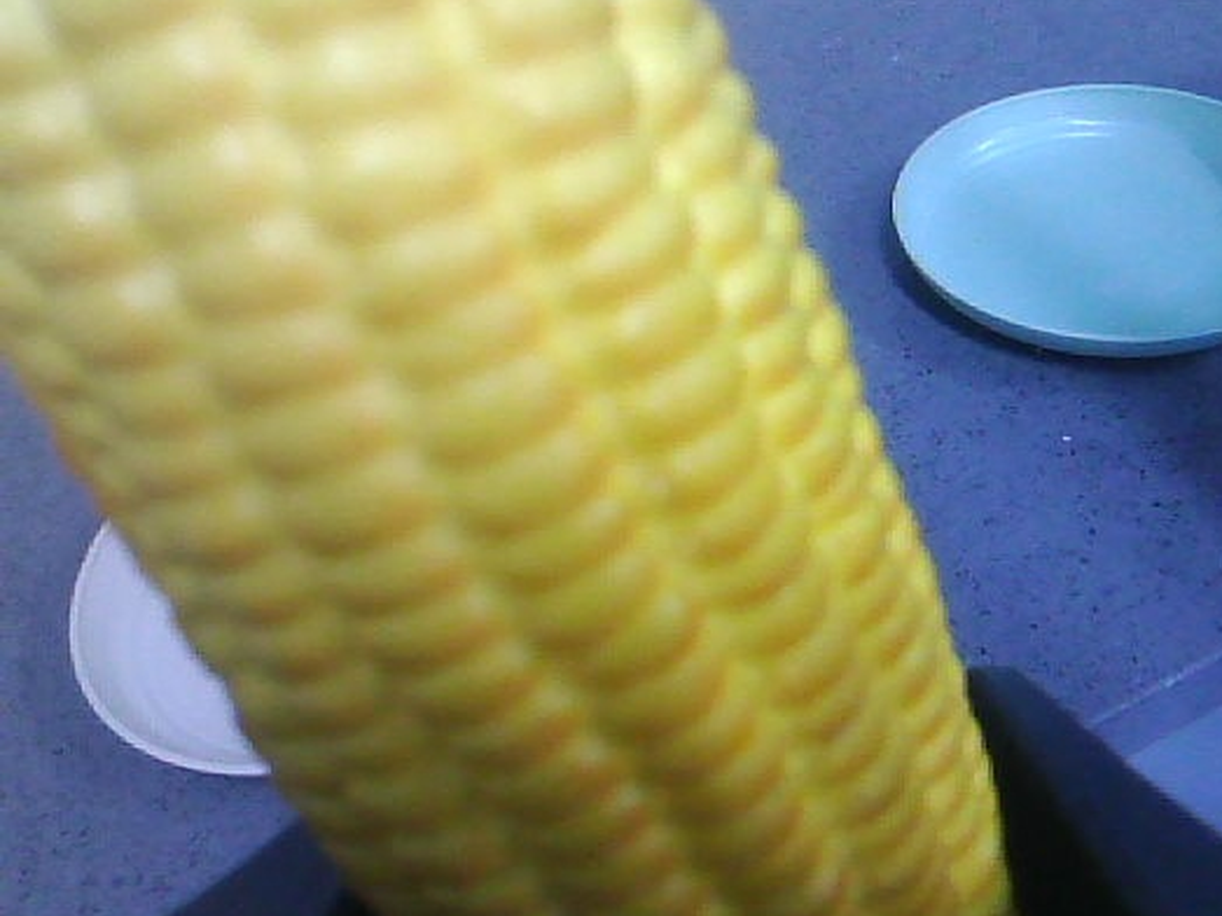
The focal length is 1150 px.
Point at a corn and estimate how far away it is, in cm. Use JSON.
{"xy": [417, 311], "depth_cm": 6.0}
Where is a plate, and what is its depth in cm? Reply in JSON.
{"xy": [1092, 218], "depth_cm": 56.4}
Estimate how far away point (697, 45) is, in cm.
6.8
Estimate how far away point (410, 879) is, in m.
0.077
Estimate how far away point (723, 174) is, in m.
0.069
